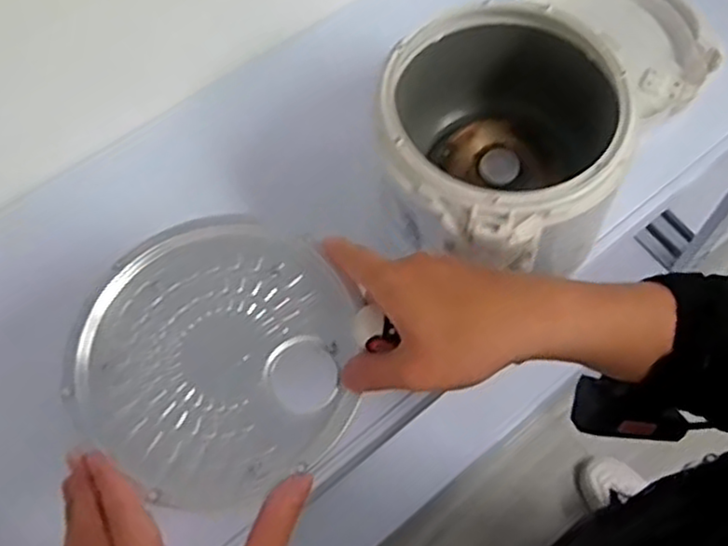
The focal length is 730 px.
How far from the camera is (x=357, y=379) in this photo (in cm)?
46.4

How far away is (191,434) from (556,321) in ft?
0.77

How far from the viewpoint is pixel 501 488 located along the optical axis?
1.59 metres

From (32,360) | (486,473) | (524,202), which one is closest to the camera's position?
(524,202)

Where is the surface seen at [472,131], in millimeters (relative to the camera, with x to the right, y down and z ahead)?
(99, -129, 646)

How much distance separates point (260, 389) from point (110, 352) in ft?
0.32

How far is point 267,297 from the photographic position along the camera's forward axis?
513 mm

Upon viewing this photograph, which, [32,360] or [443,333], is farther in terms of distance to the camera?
[32,360]

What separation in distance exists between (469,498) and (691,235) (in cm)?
77.0

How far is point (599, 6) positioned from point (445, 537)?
119.6 centimetres

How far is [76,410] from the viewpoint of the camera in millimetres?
478

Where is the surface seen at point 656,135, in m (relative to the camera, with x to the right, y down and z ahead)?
(0.480, -0.224, 1.126)

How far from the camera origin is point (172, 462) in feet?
1.53

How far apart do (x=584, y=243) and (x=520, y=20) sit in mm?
193

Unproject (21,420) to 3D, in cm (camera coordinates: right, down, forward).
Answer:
(-30.1, 12.8, 71.2)

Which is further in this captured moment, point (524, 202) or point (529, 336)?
point (524, 202)

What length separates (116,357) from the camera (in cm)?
49.3

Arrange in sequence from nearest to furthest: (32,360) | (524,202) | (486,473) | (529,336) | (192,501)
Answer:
(529,336) < (192,501) < (524,202) < (32,360) < (486,473)

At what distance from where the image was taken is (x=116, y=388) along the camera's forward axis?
1.594ft

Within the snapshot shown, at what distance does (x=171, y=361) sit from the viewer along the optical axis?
0.49m

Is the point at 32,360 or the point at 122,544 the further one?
the point at 32,360

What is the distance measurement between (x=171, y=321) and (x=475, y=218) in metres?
0.21

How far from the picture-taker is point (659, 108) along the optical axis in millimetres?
739
